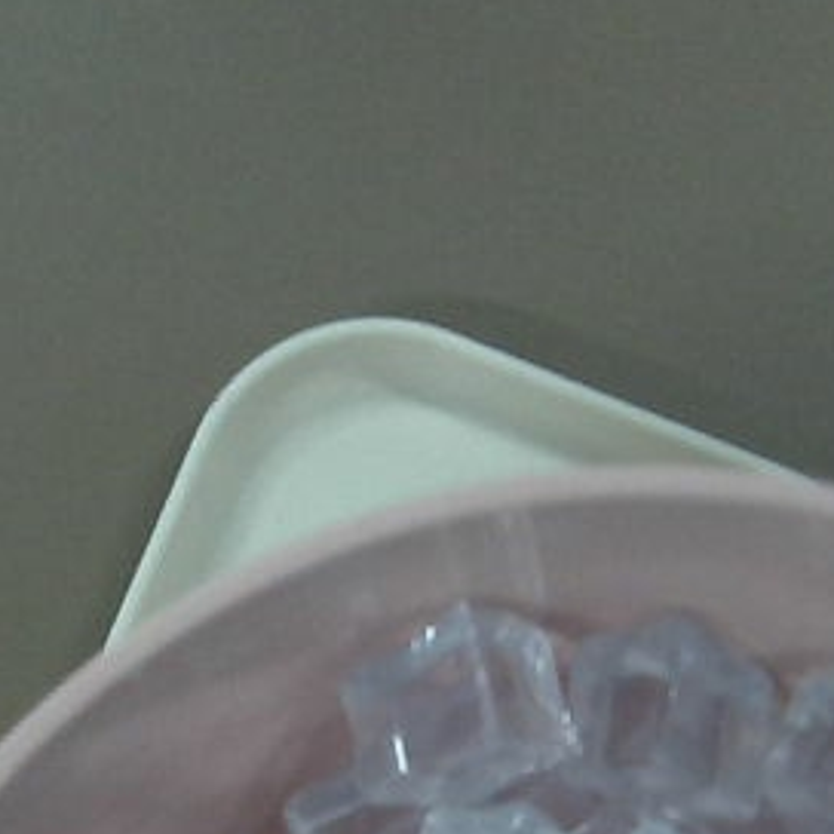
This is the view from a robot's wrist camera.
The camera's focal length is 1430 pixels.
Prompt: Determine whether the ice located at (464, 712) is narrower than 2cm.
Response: No.

